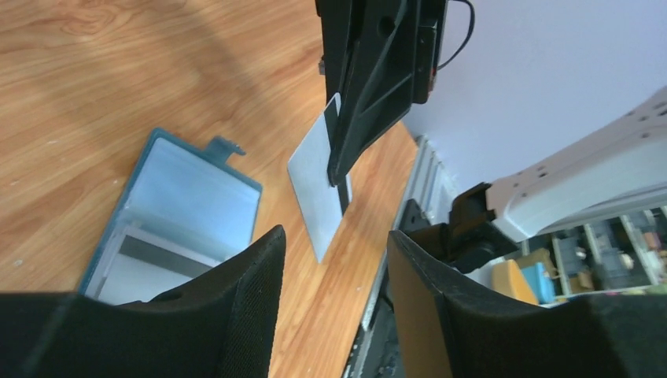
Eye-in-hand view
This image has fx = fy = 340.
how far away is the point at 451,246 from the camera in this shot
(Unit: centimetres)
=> Approximately 42.1 centimetres
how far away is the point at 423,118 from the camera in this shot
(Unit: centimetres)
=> Approximately 70.2 centimetres
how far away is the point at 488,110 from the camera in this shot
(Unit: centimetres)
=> Approximately 65.2 centimetres
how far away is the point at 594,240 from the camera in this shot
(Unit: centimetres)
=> Approximately 391.8 centimetres
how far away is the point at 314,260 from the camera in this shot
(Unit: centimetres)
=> Approximately 34.9 centimetres
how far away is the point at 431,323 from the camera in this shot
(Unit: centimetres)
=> Approximately 7.8 centimetres
